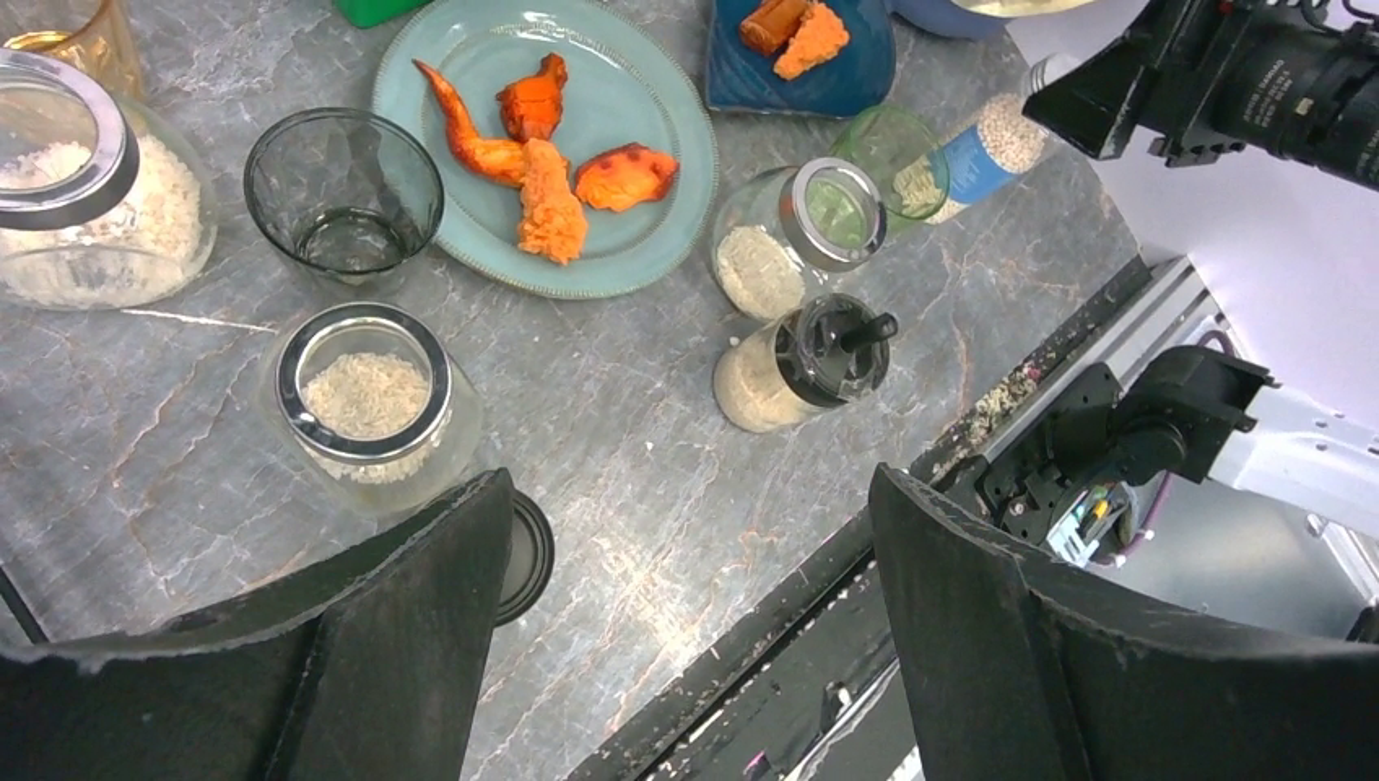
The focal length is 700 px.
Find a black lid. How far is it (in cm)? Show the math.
Location: (534, 537)
Edges: (521, 614), (537, 506)
Apparent size = sqrt((537 - 521)^2 + (614 - 506)^2) = 109 px
Physical size: about 4.5 cm
Distance = focal length * physical size / apparent size = 700 * 4.5 / 109 = 28.9 cm
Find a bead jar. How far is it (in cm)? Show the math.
Location: (807, 366)
Edges: (787, 314), (826, 411)
Apparent size = sqrt((826 - 787)^2 + (411 - 314)^2) = 105 px
Physical size: about 5.9 cm
Distance = focal length * physical size / apparent size = 700 * 5.9 / 105 = 39.3 cm
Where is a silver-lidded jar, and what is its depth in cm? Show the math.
Location: (371, 399)
Edges: (303, 460), (446, 353)
Apparent size = sqrt((446 - 303)^2 + (460 - 353)^2) = 179 px
Physical size: about 7.5 cm
Distance = focal length * physical size / apparent size = 700 * 7.5 / 179 = 29.3 cm
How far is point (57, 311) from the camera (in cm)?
33.9
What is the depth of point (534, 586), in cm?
29.8
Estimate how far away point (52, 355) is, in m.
0.335
